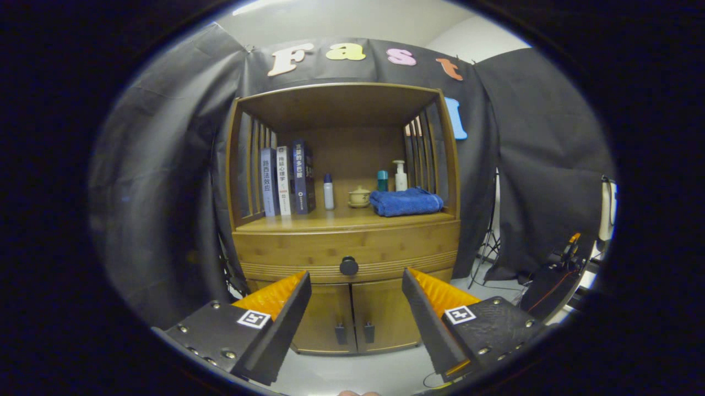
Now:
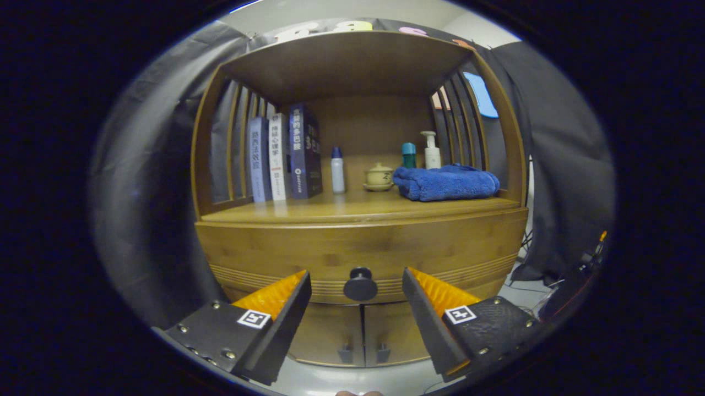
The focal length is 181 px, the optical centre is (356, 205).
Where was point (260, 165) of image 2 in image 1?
[271, 188]
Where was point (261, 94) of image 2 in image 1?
[266, 124]
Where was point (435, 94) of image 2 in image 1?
[407, 125]
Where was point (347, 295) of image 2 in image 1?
[342, 271]
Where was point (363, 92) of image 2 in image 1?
[349, 124]
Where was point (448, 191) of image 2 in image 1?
[402, 210]
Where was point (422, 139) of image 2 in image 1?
[394, 166]
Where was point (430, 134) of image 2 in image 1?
[400, 162]
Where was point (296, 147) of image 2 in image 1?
[299, 175]
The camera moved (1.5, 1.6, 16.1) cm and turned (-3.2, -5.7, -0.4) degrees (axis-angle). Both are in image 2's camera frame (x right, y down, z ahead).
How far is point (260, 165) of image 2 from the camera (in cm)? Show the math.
Match in image 1: (271, 188)
Lens distortion: too large to triangulate
Depth by eye ≈ 37.9 cm
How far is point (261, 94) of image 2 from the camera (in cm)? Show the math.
Match in image 1: (266, 124)
Lens distortion: too large to triangulate
Depth by eye ≈ 37.9 cm
